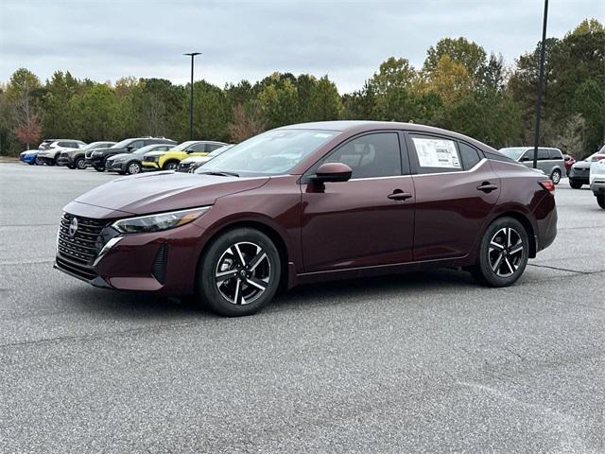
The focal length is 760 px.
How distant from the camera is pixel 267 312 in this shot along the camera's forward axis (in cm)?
611

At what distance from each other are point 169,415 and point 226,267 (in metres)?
2.10

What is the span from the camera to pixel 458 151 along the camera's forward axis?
7.29 metres

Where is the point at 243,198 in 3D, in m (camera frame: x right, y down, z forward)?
(-0.46, -0.22, 5.86)

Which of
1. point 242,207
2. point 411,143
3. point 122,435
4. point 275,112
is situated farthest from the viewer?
point 275,112

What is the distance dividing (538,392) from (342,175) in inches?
97.8

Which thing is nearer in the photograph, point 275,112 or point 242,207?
point 242,207

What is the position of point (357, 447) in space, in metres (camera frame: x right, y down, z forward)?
(0.25, 1.01, 3.46)

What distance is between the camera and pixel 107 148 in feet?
130

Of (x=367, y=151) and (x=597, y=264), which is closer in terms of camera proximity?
(x=367, y=151)

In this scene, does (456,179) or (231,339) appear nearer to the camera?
(231,339)

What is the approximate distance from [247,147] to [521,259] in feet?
9.66

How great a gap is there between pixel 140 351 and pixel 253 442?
165cm

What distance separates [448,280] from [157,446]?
16.1 ft

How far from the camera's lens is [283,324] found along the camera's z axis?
5.73 meters

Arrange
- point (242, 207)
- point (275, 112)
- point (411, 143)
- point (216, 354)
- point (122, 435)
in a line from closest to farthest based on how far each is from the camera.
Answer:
point (122, 435)
point (216, 354)
point (242, 207)
point (411, 143)
point (275, 112)

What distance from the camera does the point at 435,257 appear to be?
696 cm

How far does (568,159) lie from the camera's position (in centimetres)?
3362

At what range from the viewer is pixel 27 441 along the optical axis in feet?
11.3

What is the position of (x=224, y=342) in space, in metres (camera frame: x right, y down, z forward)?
(-0.53, 0.79, 5.17)

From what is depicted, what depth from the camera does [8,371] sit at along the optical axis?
4457 mm

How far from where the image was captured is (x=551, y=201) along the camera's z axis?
25.7ft

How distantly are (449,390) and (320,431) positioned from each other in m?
1.00
